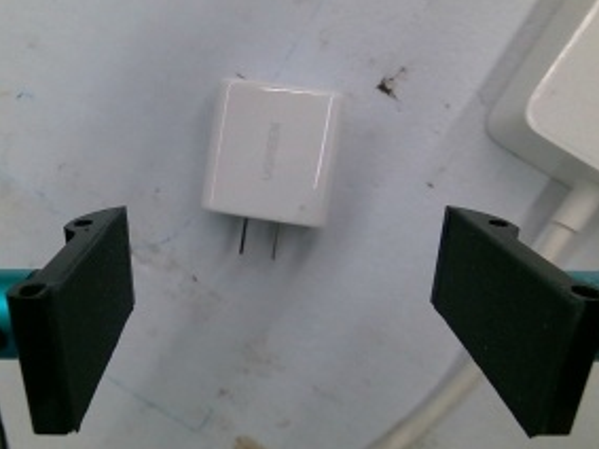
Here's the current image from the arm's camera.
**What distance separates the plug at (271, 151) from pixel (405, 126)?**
about 6.0 cm

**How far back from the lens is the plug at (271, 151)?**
about 16.4 cm

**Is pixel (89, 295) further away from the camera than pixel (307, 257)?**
no

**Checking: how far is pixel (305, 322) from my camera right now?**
about 19.5 cm

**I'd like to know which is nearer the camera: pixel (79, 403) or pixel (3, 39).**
pixel (79, 403)

